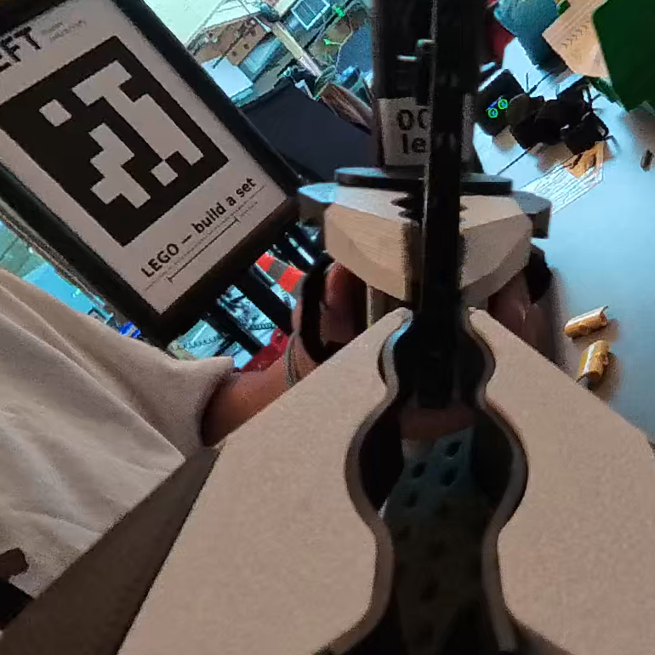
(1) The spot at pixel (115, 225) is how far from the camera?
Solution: 697 mm
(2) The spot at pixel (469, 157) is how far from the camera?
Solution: 305 mm
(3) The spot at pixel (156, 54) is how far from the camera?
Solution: 751 mm
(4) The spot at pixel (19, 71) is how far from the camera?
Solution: 691 mm
